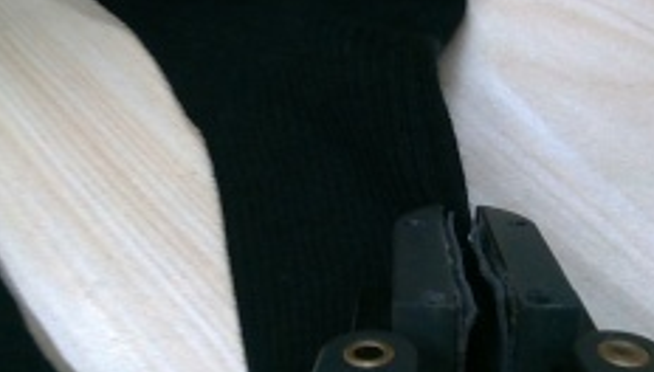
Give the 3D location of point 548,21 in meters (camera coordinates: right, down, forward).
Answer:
(0.062, -0.046, 0.166)

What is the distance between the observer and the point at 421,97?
0.152 m

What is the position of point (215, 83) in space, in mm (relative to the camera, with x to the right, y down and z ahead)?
(-31, -29, 182)

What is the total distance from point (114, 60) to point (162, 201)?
0.052 m

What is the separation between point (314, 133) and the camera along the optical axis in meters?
0.164

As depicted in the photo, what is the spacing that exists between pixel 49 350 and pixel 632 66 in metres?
0.168

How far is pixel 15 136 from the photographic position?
19.4 centimetres

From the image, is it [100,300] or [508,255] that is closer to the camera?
[508,255]

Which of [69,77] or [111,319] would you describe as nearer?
[111,319]

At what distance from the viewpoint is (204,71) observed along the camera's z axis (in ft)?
0.605

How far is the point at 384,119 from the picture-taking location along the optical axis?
0.497 feet

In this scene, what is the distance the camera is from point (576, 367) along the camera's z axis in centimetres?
6.6

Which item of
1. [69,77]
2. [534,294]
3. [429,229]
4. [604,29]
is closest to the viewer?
[534,294]

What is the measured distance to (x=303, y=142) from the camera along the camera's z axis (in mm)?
164

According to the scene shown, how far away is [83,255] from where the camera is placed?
17.2cm

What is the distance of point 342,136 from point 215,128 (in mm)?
39
